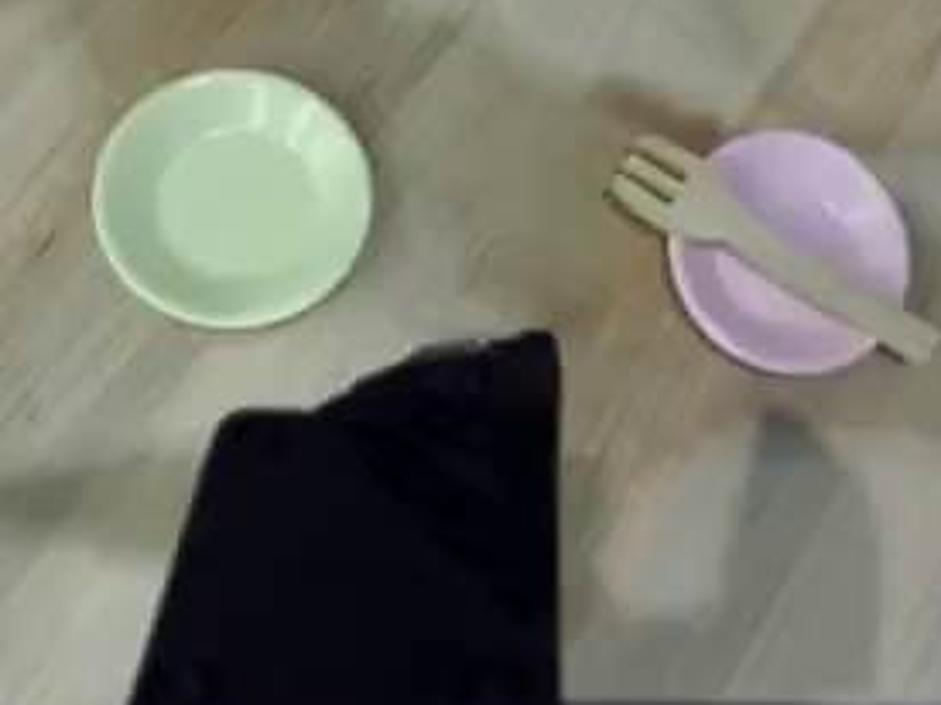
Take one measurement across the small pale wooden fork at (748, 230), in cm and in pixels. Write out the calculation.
Actual span ~ 11.0 cm
Opposite edges: (621, 163), (935, 329)
Apparent span = sqrt((935 - 621)**2 + (329 - 163)**2) = 355 px
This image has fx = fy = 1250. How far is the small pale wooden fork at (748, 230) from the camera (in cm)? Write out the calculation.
Depth = focal length * actual span / apparent span = 1250 * 11.0 / 355 = 38.7 cm
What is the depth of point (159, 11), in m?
0.386
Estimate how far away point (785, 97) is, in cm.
41.8
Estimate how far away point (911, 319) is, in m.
0.387
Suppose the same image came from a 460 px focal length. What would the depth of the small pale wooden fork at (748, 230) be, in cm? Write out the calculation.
Depth = focal length * actual span / apparent span = 460 * 11.0 / 355 = 14.3 cm
